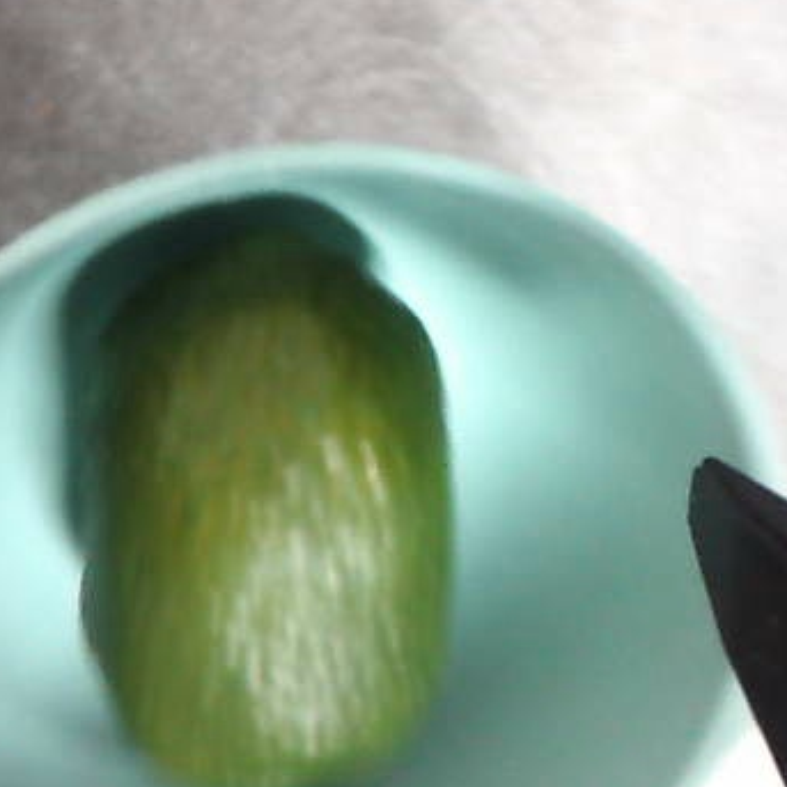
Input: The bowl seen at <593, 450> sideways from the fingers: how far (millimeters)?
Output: The side-to-side move that centers the gripper on the bowl seen at <593, 450> is 39 millimeters to the right.
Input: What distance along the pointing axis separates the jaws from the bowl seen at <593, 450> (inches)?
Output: The bowl seen at <593, 450> lies ahead of the gripper tips, along the gripper axis, by 1.5 inches.
